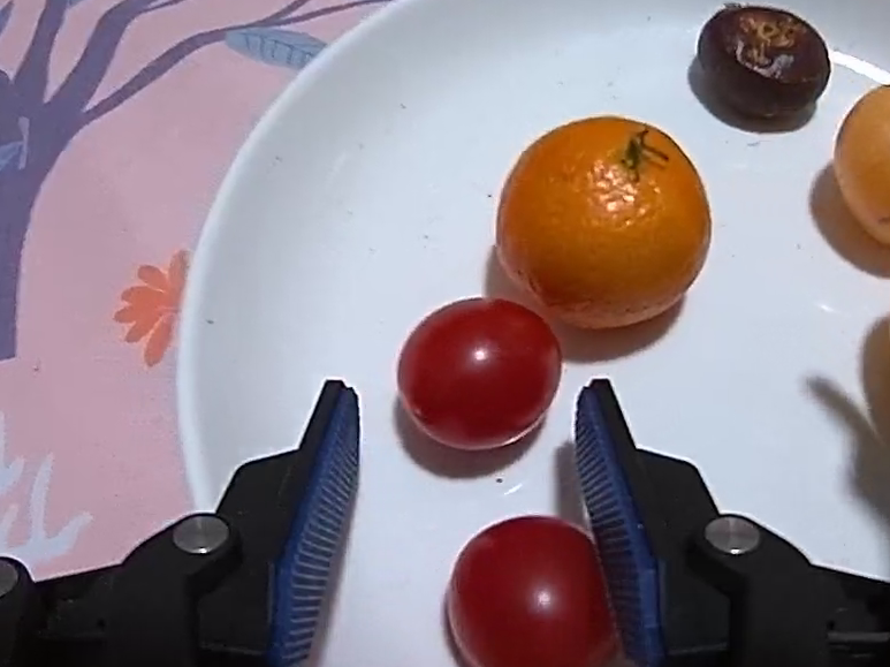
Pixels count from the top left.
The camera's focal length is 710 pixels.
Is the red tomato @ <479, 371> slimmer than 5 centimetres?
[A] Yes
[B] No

A

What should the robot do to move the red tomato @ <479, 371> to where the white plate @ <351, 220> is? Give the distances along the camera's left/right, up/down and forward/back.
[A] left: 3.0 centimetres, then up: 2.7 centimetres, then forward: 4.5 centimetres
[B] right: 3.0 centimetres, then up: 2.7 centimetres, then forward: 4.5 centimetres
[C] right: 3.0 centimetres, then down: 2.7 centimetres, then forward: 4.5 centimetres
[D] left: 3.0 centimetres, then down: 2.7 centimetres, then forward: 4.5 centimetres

A

